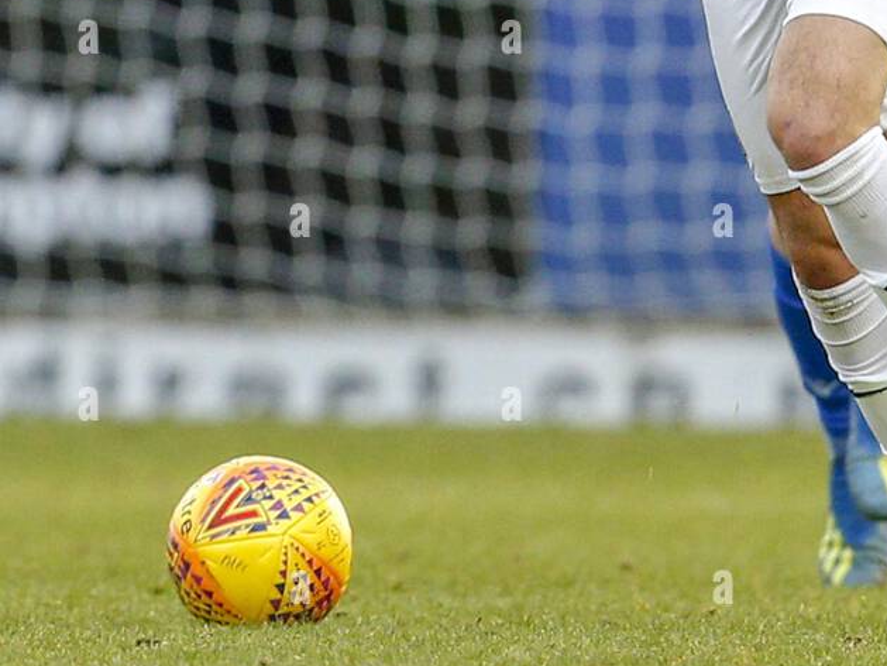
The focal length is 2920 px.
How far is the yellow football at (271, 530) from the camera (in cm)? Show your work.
Edge pixels: (166, 543), (353, 543)
Real size ≈ 29.2 cm
Size in the image = 353 - 166 = 187 px
Distance = focal length · real size / size in the image = 2920 · 29.2 / 187 = 456.0 cm
